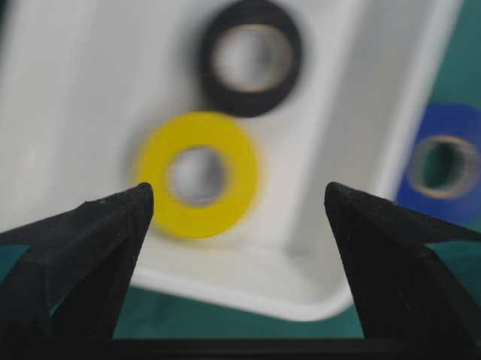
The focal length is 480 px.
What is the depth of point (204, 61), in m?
0.268
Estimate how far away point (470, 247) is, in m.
0.101
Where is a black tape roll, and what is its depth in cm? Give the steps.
Location: (239, 101)
Edges: (200, 58), (301, 58)
Apparent size = 301 - 200 = 101 px
Real size ~ 5.7 cm
Depth = focal length * real size / apparent size = 480 * 5.7 / 101 = 27.1 cm
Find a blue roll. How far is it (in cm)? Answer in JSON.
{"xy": [452, 127], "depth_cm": 27.3}
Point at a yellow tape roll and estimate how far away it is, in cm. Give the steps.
Location: (213, 130)
Edges: (175, 118), (222, 231)
Apparent size = sqrt((222 - 175)**2 + (231 - 118)**2) = 122 px
Real size ~ 7.1 cm
Depth = focal length * real size / apparent size = 480 * 7.1 / 122 = 27.9 cm
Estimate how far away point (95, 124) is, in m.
0.294
